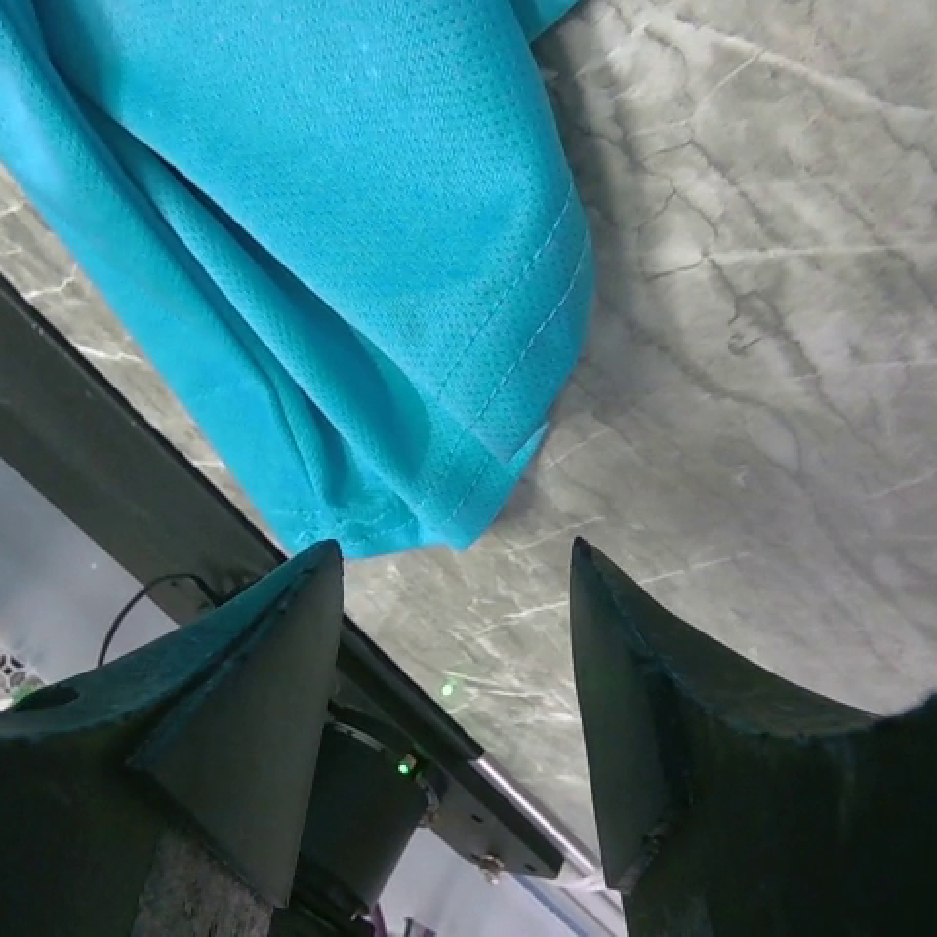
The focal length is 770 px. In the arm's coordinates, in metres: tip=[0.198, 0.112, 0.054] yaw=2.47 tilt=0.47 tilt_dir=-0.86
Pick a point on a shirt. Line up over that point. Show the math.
Shirt: at (330, 256)
Where the gripper would land: (543, 424)
Error right in the picture ≈ -0.035 m
Error up in the picture ≈ 0.046 m
Picture right, in the arm's axes = (cos(yaw), sin(yaw)) = (cos(2.47), sin(2.47)) = (-0.783, 0.622)
Picture up, in the arm's axes = (-sin(yaw), cos(yaw)) = (-0.622, -0.783)
Move = error right * picture right + error up * picture up = -0.035 * (-0.783, 0.622) + 0.046 * (-0.622, -0.783) = (-0.001, -0.058) m
Target = tip + move = (0.198, 0.112) + (-0.001, -0.058) = (0.197, 0.054) m
Distance to move = sqrt((-0.001)^2 + (-0.058)^2) = 0.058 m
Lined up to begin with (within 0.02 m)? 0.058 >= 0.02, so no
